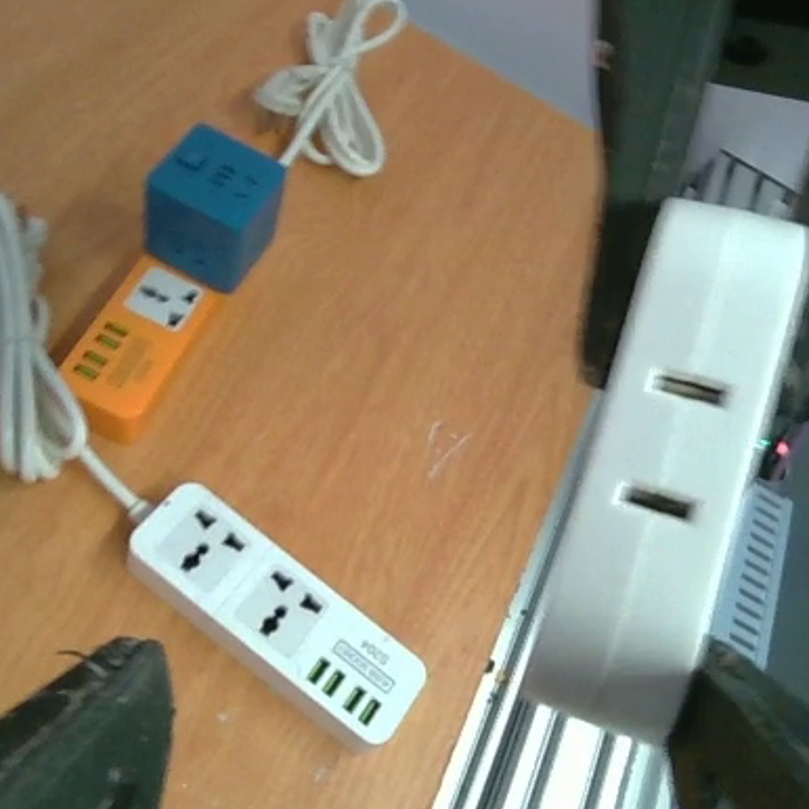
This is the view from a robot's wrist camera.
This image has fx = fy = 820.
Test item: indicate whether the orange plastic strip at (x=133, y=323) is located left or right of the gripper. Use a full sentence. From the hand's current position, the orange plastic strip at (x=133, y=323) is to the left.
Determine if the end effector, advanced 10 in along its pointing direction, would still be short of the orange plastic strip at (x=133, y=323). yes
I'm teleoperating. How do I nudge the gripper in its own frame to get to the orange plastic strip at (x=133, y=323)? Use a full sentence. It's 6.3 in to the left, 3.5 in down and 13.8 in forward.
